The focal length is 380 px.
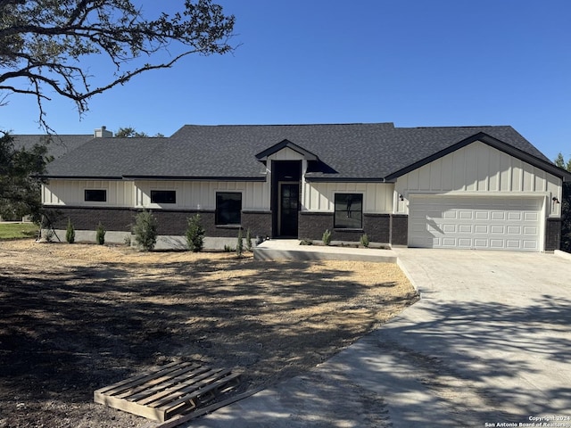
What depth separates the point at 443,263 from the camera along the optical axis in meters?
12.0

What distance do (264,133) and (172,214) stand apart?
22.5 feet

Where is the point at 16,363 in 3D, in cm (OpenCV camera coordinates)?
(-348, 193, 493)

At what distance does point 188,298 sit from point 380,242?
982 centimetres

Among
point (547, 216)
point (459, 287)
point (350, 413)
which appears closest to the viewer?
point (350, 413)

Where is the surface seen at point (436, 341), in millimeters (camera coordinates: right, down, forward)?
(2246, 1902, 5652)

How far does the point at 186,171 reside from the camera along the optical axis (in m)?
17.7

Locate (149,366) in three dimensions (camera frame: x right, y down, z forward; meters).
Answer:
(-1.76, 1.98, 4.93)

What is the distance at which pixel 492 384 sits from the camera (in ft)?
14.1

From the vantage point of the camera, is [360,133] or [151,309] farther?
[360,133]

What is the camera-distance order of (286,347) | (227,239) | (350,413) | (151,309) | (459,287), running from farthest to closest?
(227,239)
(459,287)
(151,309)
(286,347)
(350,413)

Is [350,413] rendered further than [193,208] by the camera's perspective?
No

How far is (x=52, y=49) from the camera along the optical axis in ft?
35.2

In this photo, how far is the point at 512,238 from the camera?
48.8 feet

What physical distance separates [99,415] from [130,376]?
0.93 meters

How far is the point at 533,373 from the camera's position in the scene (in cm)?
460

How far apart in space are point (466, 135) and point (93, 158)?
64.7 feet

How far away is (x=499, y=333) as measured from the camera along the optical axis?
19.7ft

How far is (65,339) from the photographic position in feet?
19.3

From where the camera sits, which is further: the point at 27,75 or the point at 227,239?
the point at 227,239

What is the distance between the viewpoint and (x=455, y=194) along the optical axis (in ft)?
49.0

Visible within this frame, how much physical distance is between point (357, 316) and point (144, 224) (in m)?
11.7

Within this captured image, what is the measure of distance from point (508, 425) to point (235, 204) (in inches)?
586
